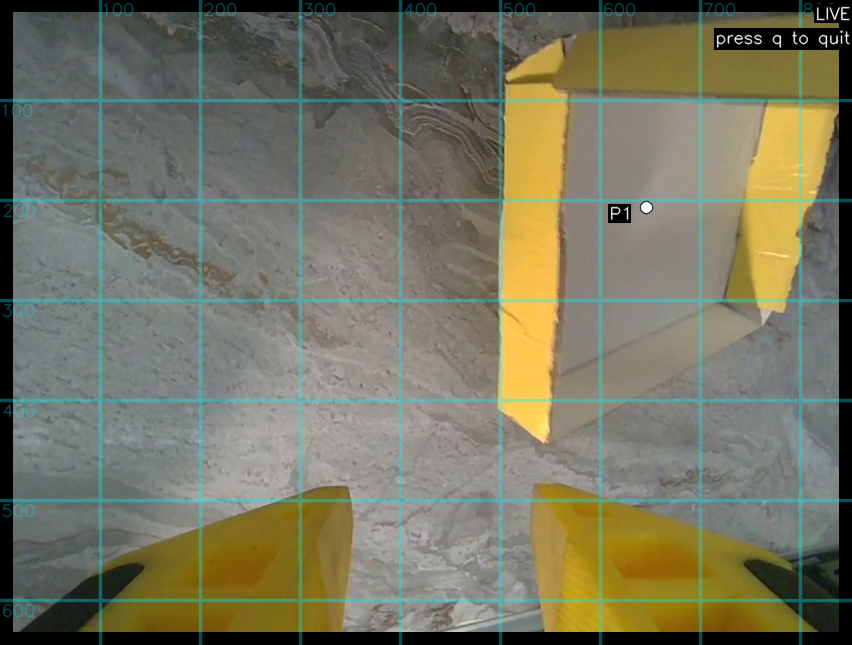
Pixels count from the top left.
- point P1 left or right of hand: right
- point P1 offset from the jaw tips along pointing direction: 183 millimetres
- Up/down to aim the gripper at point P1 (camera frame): up
